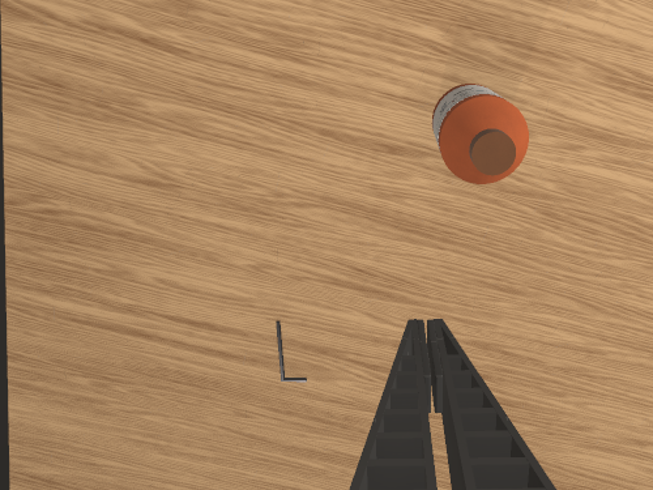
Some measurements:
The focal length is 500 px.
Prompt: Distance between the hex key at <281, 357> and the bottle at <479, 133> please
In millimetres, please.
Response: around 352 millimetres

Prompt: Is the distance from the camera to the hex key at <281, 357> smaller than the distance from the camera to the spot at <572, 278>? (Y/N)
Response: N

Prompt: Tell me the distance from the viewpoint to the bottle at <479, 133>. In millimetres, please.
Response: around 333 millimetres

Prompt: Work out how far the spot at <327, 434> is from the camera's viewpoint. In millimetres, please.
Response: around 620 millimetres

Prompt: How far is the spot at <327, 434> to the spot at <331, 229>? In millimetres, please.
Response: around 266 millimetres

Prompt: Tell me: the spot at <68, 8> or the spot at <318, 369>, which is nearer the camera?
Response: the spot at <68, 8>

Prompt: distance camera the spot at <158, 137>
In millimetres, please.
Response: around 499 millimetres

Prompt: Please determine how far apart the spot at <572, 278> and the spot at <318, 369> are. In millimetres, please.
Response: around 296 millimetres

